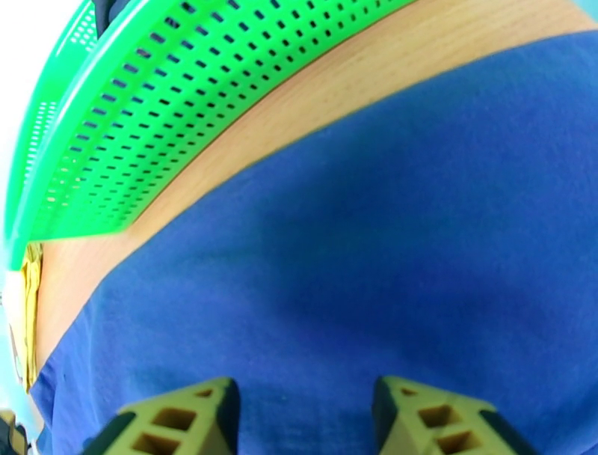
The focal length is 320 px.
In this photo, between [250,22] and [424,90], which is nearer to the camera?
[250,22]

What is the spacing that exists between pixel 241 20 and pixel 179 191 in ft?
0.377

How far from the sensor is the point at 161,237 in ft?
0.568

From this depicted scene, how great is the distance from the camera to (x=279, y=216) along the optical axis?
137 millimetres

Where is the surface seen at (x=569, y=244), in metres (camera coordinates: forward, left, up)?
(0.083, -0.096, -0.003)

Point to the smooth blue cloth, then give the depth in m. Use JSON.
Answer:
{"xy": [358, 262], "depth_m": 0.119}

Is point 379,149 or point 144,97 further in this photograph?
point 379,149

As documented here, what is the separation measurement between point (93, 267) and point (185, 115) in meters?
0.189

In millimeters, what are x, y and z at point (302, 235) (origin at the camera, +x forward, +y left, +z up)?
(131, 2, 0)

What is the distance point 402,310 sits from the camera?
10.9 cm

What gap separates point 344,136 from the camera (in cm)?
12.8

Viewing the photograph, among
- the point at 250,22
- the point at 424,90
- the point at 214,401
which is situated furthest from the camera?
the point at 424,90

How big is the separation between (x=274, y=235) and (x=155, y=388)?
0.127 metres

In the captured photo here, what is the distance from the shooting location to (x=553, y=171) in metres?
0.088

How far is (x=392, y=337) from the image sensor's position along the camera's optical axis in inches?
4.30

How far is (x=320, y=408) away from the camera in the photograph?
116 mm

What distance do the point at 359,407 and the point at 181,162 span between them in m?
0.150

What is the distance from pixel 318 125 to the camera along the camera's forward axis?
139 mm
